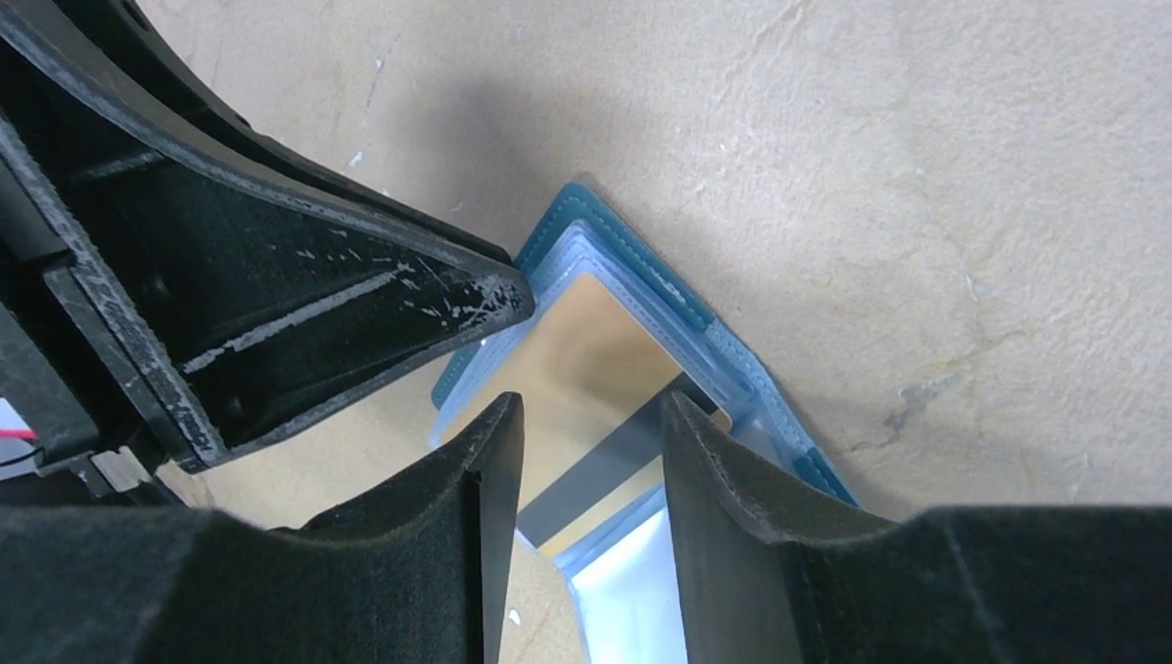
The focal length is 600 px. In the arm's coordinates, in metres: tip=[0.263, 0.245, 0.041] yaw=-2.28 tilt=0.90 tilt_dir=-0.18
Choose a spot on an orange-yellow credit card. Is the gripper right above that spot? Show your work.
Orange-yellow credit card: at (597, 357)
Spot straight below the gripper: (621, 391)
Offset right in the image ≈ -0.006 m
Offset up in the image ≈ 0.008 m
Image right, in the arm's axes = (cos(yaw), sin(yaw)) = (cos(-2.28), sin(-2.28)) = (-0.651, -0.759)
Image up, in the arm's axes = (-sin(yaw), cos(yaw)) = (0.759, -0.651)
Move = offset right · image right + offset up · image up = -0.006 · (-0.651, -0.759) + 0.008 · (0.759, -0.651) = (0.010, -0.001) m
Target = tip + move = (0.263, 0.245) + (0.010, -0.001) = (0.273, 0.244) m
Distance to move = √(0.010² + (-0.001)²) = 0.010 m
Lined up (within 0.02 m)? 0.010 < 0.02, so yes
